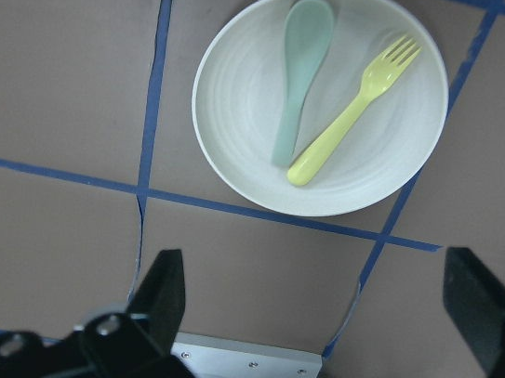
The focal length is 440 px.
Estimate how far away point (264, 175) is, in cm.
38.6
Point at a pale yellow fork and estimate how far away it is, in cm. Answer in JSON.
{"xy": [353, 109], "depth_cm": 35.6}
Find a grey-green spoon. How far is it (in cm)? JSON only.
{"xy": [297, 71], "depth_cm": 34.8}
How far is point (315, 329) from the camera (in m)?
0.504
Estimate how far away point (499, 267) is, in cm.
46.0
